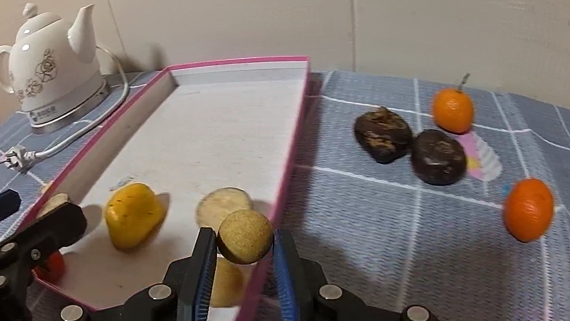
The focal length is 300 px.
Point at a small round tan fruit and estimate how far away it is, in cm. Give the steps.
Location: (246, 232)
Opposite edges: (218, 232), (271, 241)
Apparent size = √((271 − 218)² + (241 − 232)²) = 54 px
Real size ≈ 2.2 cm
Distance = focal length × real size ÷ apparent size = 300 × 2.2 ÷ 54 = 12.2 cm
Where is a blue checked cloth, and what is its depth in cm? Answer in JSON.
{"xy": [399, 241], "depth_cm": 15.1}
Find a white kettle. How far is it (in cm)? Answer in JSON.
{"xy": [50, 66], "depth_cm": 32.5}
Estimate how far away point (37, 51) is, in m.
0.31
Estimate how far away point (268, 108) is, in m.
0.29
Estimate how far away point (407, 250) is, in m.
0.14
